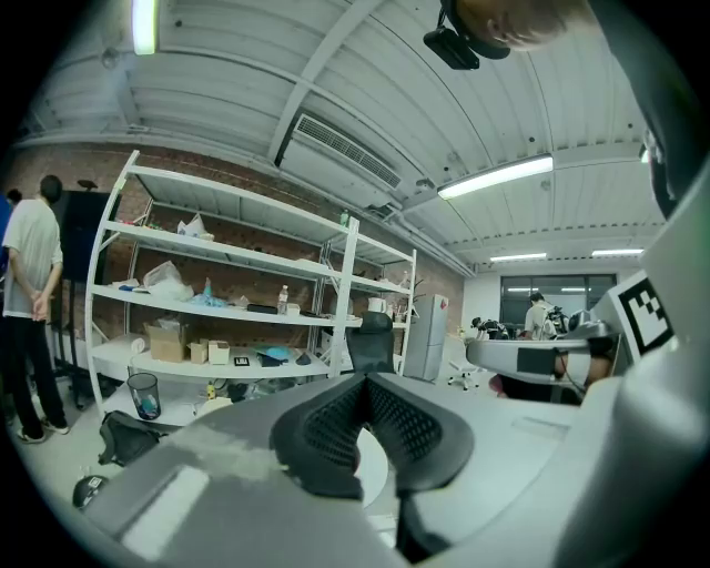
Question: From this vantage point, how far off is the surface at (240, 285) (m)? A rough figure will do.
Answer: 1.42

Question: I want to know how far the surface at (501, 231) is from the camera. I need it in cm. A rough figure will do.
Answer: 230

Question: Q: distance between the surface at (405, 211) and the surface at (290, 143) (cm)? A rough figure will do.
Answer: 161

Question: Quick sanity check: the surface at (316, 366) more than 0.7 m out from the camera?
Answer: yes

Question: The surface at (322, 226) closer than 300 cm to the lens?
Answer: yes

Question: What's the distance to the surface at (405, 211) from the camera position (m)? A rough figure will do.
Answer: 2.14

